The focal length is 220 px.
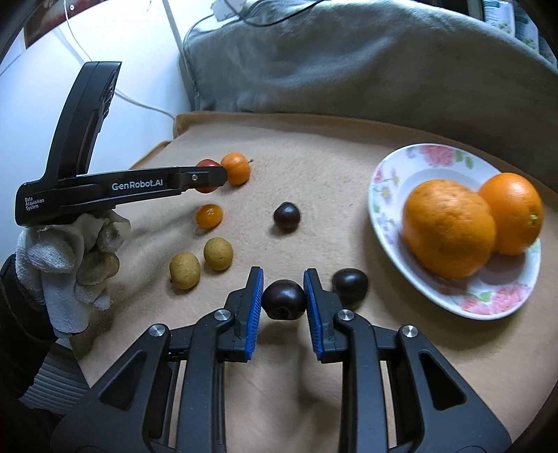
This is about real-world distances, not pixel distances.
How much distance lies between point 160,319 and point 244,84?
0.354 meters

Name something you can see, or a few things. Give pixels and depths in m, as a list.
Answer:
- oranges (450, 227): 0.088 m
- tan cloth (314, 167): 0.230 m
- plate (383, 223): 0.138 m
- dark chestnut (283, 304): 0.101 m

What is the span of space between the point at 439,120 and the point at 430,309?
0.209 metres

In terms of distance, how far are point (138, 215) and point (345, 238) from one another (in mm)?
259

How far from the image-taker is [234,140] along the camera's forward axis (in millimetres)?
313

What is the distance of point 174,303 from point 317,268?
0.398 ft

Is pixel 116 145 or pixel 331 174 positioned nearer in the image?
pixel 331 174

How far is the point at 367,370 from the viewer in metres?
0.048

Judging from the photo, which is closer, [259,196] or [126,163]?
[259,196]

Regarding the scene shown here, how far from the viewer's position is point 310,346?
117 millimetres

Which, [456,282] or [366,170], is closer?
[456,282]

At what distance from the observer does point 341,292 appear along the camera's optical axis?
4.77 inches

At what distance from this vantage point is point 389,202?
0.507 feet

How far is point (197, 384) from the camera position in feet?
0.140

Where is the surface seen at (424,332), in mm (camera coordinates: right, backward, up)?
(94, -102, -73)

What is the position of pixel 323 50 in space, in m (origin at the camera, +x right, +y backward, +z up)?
(0.052, -0.199, 0.210)

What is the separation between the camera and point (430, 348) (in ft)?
0.168

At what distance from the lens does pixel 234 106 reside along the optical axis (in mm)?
353
